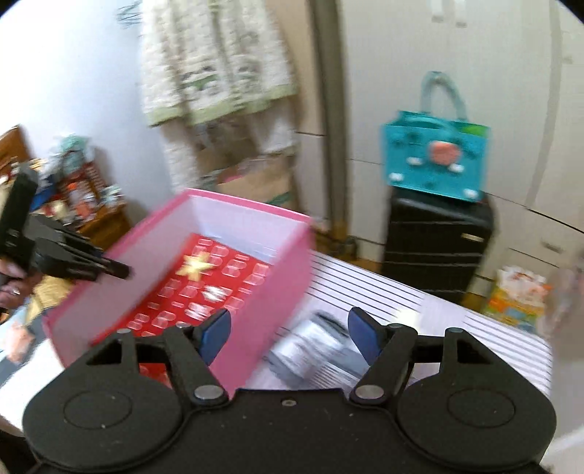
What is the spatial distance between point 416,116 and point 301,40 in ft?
1.950

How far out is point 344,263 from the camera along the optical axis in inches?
15.10

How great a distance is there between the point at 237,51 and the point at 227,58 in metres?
0.047

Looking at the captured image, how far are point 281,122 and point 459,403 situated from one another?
48.35 inches

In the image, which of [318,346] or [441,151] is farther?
[441,151]

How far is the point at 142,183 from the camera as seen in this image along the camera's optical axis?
1397 mm

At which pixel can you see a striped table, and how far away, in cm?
[420,303], 32.1 cm

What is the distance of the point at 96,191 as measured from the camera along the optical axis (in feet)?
3.191

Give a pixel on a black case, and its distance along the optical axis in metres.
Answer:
(438, 248), 0.758 metres

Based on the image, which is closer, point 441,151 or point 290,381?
point 290,381

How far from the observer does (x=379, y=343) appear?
0.318 feet

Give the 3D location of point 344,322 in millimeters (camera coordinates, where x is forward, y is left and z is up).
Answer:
(315, -67, -82)

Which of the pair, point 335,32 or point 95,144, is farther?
point 95,144

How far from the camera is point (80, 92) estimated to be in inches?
33.81

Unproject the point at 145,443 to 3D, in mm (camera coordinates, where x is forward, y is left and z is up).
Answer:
(37, 27, -36)

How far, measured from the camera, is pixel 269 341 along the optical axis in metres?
0.294

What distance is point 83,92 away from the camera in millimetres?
869

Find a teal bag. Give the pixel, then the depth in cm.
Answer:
(436, 164), 65.3 cm

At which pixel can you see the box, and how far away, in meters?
(288, 270), 0.281 meters

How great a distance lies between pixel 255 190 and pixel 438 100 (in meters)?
0.796

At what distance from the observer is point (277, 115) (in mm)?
1082
